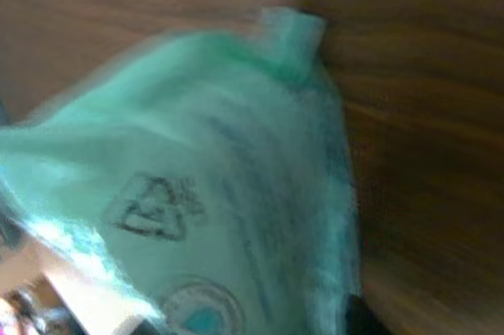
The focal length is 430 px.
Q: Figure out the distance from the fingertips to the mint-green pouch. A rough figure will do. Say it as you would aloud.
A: four centimetres
